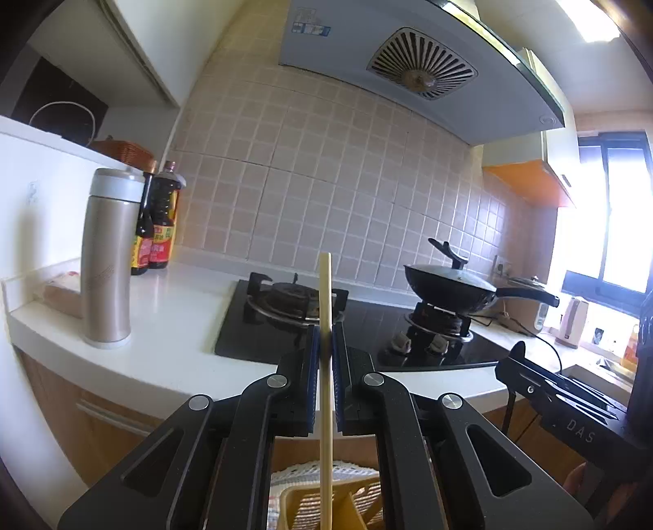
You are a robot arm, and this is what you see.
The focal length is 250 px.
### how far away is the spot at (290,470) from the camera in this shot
About 258 mm.

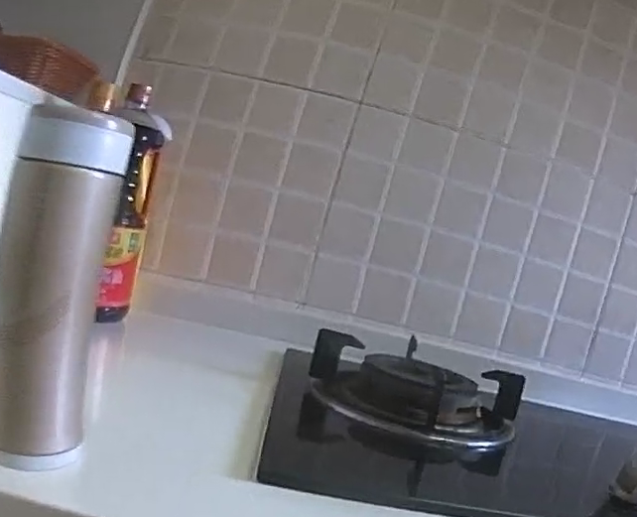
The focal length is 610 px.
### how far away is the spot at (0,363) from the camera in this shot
About 318 mm.

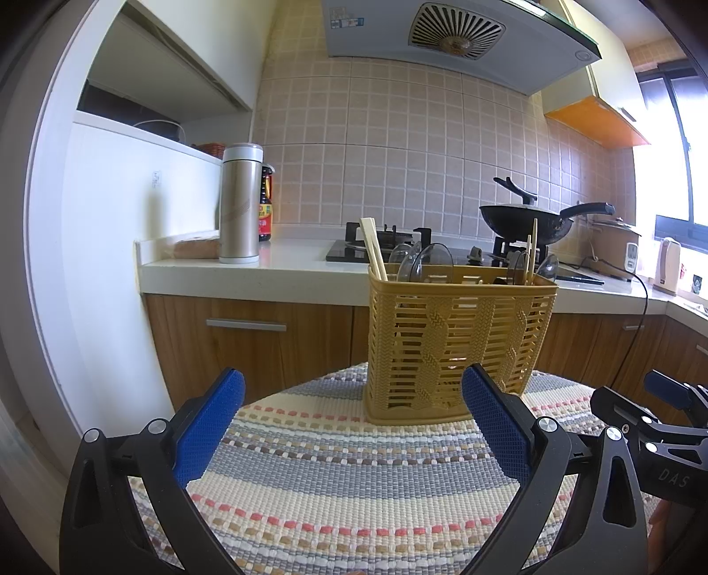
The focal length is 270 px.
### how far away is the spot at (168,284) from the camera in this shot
About 390 mm.

